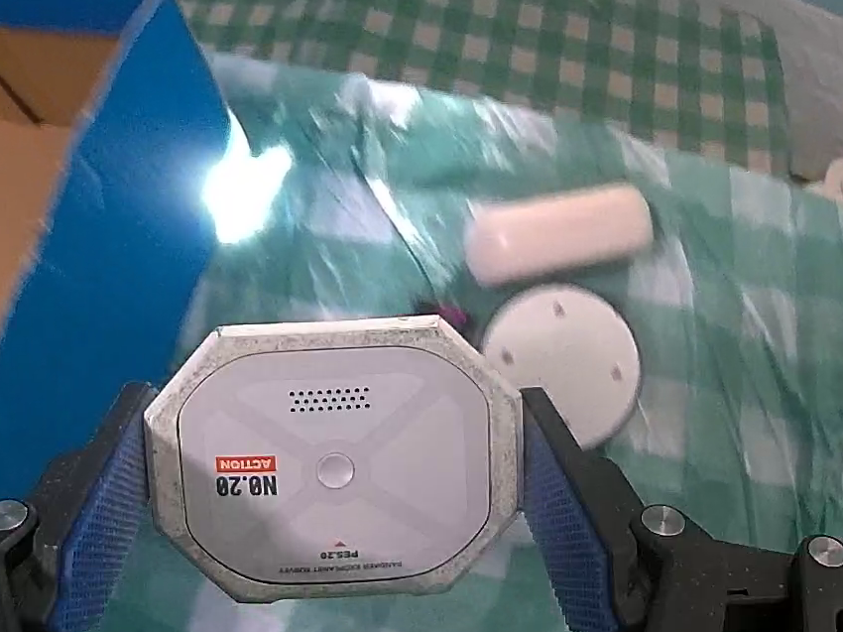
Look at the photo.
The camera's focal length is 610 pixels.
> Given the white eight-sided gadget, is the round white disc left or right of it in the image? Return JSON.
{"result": "right"}
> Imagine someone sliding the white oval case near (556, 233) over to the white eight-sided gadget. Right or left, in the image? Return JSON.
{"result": "left"}
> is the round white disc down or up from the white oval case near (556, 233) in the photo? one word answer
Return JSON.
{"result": "down"}
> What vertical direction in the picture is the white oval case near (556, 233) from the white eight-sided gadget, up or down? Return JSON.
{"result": "up"}
